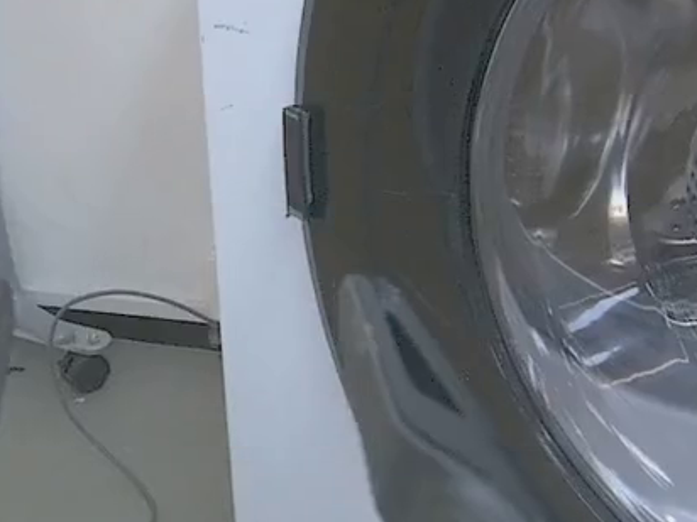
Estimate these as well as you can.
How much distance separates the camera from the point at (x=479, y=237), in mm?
The point at (x=479, y=237) sits about 473mm away.
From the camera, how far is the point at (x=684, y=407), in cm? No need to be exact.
51cm from the camera.
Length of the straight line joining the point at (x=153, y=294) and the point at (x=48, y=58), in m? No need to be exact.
Approximately 0.36m.
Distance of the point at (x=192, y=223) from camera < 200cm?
yes
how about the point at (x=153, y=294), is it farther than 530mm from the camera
yes
